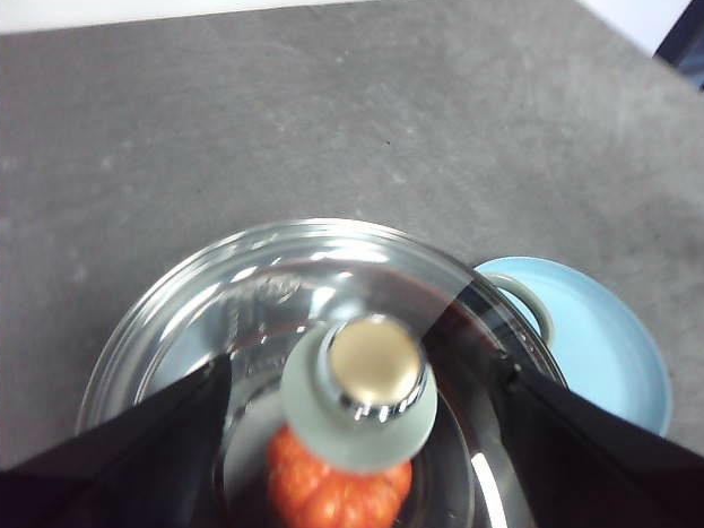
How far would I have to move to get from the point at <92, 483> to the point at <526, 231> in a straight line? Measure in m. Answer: 0.502 m
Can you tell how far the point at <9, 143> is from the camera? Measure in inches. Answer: 19.1 in
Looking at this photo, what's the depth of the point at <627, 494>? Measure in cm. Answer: 7.8 cm
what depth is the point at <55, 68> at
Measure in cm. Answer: 55.8 cm
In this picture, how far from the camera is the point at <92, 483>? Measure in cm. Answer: 7.6 cm
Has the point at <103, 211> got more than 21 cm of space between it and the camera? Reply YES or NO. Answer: YES
